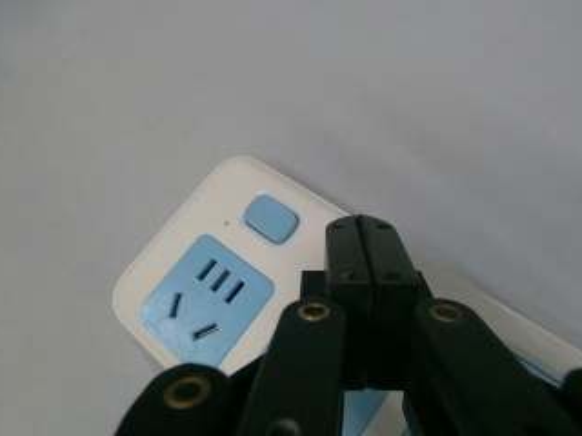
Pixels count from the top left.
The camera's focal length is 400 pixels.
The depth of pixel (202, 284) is 0.13 m.
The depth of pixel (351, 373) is 0.07 m.
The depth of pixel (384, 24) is 0.19 m.
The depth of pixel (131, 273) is 0.14 m.
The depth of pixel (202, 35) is 0.22 m.
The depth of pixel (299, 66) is 0.19 m.
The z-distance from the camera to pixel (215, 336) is 0.12 m.
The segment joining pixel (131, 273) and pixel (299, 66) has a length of 0.12 m.
